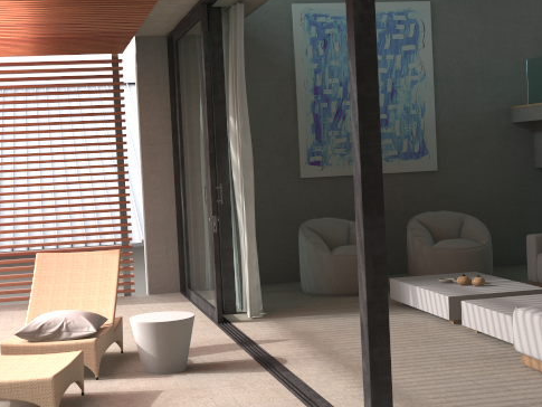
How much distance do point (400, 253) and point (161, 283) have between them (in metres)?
2.93

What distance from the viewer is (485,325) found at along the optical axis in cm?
767

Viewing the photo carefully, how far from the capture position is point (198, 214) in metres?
9.91

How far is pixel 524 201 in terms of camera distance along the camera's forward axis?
40.7 feet

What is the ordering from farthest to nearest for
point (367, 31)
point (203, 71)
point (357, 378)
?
point (203, 71) > point (357, 378) > point (367, 31)

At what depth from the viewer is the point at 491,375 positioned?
6.49 metres

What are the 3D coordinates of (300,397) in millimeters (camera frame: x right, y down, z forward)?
(178, 1197, 6111)

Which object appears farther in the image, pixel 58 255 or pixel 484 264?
pixel 484 264

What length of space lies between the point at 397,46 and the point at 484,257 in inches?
114

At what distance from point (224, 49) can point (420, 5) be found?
334 cm

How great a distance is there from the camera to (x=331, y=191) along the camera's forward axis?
38.8ft

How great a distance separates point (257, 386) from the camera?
21.5 ft

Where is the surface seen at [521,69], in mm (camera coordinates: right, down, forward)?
(3098, -1655, 12321)

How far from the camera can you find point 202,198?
31.4 feet

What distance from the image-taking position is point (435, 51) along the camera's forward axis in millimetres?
12065

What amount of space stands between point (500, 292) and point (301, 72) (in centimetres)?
425

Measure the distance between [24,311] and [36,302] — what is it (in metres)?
2.91

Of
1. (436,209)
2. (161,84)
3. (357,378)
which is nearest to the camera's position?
(357,378)

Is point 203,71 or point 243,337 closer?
point 243,337

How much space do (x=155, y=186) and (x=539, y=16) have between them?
5.21 meters

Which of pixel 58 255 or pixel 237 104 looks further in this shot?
pixel 237 104

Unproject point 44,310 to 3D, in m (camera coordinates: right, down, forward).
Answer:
(-1.78, 0.84, 7.69)

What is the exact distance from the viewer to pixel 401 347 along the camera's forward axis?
24.8 ft
